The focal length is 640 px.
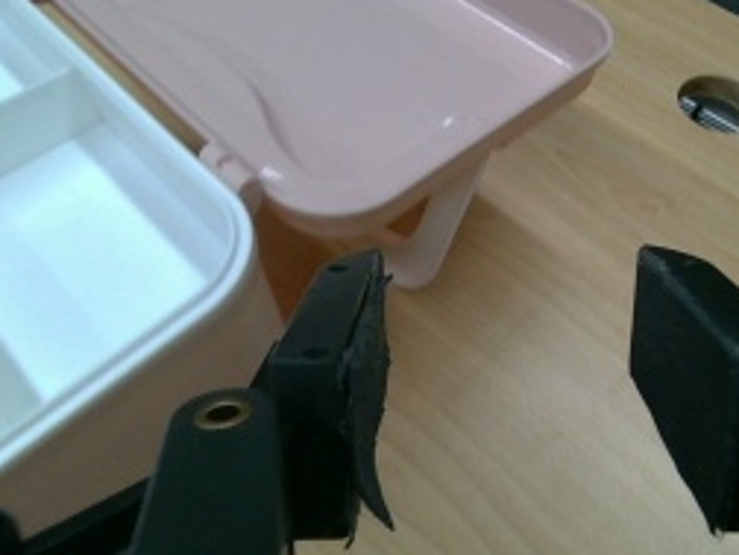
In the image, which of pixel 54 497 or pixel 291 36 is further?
pixel 291 36

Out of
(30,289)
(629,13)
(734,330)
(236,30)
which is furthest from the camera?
(629,13)

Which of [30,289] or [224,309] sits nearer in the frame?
[224,309]

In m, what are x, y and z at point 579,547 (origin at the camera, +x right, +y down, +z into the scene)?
(0.082, 0.105, 0.243)

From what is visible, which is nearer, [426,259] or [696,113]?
[426,259]

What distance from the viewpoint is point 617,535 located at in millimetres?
243

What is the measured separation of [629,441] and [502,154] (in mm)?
168

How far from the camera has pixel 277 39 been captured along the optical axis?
289 mm

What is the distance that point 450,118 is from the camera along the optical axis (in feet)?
0.851

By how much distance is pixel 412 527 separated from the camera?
254mm

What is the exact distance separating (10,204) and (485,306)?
0.634ft

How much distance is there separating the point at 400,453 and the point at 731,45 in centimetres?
33.3

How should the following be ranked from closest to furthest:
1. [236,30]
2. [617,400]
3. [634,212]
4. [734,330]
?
[734,330], [617,400], [236,30], [634,212]

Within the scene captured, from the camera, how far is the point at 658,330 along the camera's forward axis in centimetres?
8.5

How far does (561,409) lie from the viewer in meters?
0.271

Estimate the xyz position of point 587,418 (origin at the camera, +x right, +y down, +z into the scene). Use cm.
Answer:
(9.5, 6.1, 26.8)

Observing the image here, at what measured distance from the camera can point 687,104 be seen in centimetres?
35.9

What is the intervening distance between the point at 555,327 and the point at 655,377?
210 mm

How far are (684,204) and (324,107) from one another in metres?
0.197

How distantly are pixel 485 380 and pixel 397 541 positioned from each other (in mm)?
76

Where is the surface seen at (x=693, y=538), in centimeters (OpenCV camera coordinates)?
(12.7, 10.3, 23.8)

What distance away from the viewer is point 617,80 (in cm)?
37.1

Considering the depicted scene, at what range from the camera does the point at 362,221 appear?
216 mm
